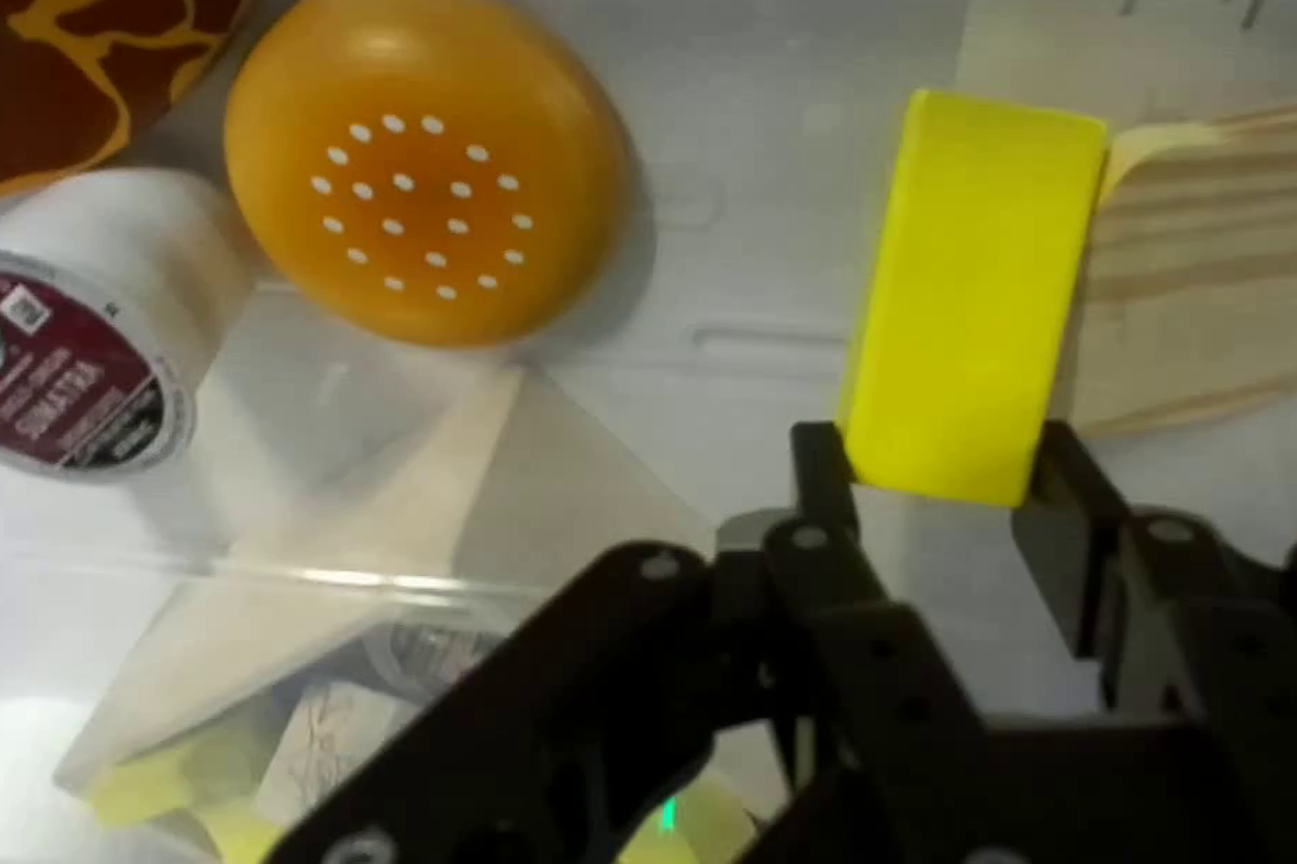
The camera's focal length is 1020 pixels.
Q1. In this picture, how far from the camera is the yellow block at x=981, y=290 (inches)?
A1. 6.0 in.

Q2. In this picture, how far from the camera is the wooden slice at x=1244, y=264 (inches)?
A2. 7.1 in.

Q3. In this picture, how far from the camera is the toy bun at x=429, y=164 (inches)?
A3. 6.9 in.

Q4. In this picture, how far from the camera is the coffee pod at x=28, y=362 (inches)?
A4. 6.8 in.

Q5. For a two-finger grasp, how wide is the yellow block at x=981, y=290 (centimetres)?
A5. 3.0 cm.

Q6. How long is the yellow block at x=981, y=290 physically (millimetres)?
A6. 60 mm.

